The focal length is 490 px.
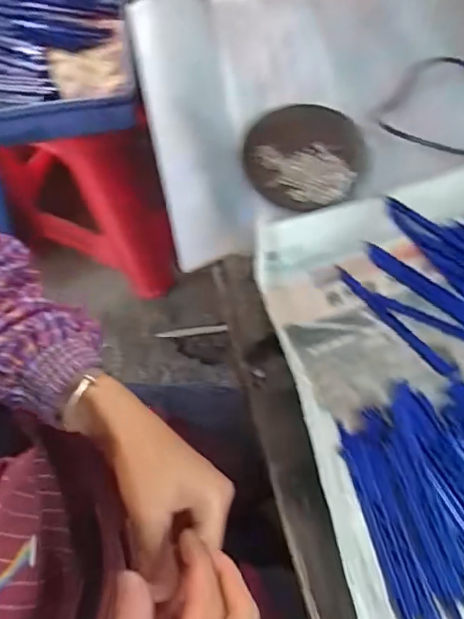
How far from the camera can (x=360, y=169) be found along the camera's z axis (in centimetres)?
44.7

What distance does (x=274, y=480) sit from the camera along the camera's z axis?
37.3cm

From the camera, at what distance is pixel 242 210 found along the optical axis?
0.441 meters

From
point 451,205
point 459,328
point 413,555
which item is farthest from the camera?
point 451,205

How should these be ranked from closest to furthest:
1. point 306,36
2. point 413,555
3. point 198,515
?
point 198,515
point 413,555
point 306,36

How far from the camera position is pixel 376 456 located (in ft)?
1.163

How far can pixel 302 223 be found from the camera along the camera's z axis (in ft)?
1.392

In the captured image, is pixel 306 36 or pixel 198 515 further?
pixel 306 36

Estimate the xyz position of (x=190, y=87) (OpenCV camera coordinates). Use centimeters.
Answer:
(-4.3, -23.2, 50.9)

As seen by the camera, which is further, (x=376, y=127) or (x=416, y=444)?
(x=376, y=127)

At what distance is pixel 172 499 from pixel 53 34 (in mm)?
739

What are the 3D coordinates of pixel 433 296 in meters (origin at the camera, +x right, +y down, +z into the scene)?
(0.168, -0.011, 0.405)

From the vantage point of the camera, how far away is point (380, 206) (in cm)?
43.3

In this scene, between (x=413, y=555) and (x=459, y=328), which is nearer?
(x=413, y=555)

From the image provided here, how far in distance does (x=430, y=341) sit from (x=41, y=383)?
0.976 feet

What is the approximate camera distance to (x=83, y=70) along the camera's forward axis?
2.367ft

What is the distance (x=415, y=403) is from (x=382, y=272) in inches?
4.45

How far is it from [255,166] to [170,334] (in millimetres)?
662

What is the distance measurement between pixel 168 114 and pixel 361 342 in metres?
0.302

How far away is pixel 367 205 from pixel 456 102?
15.7 cm

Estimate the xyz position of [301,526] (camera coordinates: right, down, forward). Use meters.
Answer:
(0.052, 0.161, 0.362)

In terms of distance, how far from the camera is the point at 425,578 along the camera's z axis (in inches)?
13.11

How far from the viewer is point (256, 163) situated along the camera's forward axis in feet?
1.491
